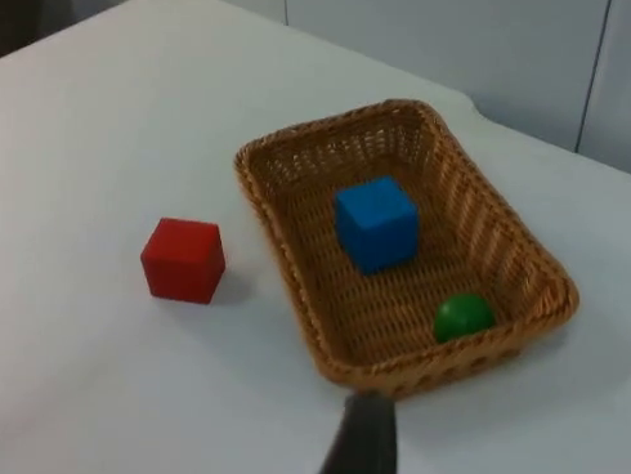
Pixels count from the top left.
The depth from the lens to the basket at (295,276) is 0.57 m.
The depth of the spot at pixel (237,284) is 0.65 m.
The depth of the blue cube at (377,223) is 0.60 m.
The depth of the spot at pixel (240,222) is 0.71 m.
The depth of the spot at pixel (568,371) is 0.57 m.
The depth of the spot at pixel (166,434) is 0.54 m.
